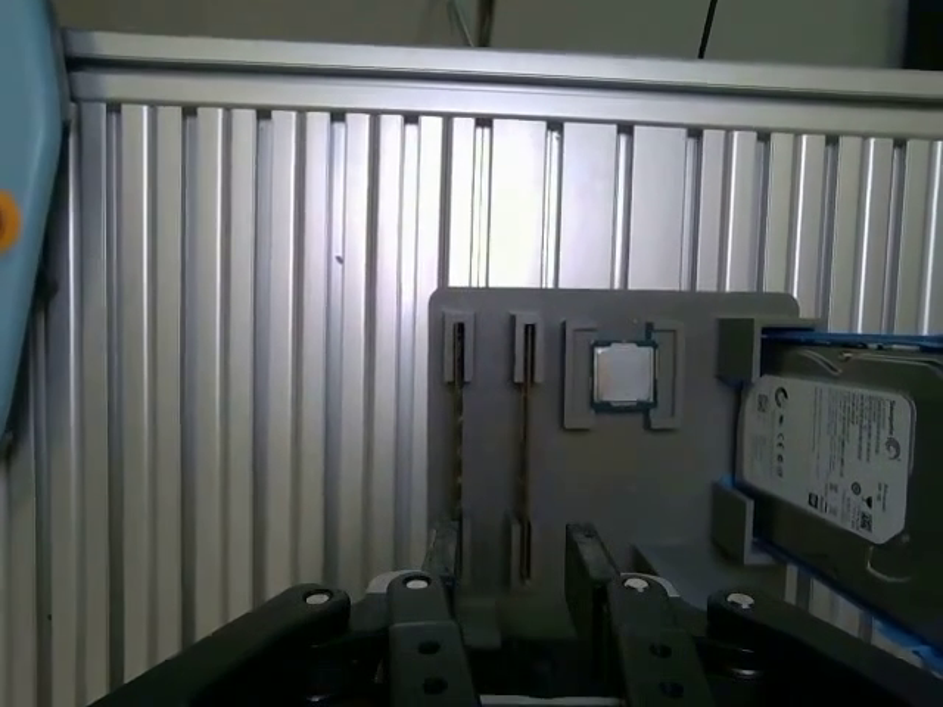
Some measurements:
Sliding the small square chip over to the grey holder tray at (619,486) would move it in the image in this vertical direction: down.
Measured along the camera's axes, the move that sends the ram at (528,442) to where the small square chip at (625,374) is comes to 0.051 metres right, 0.037 metres up and 0.007 metres back.
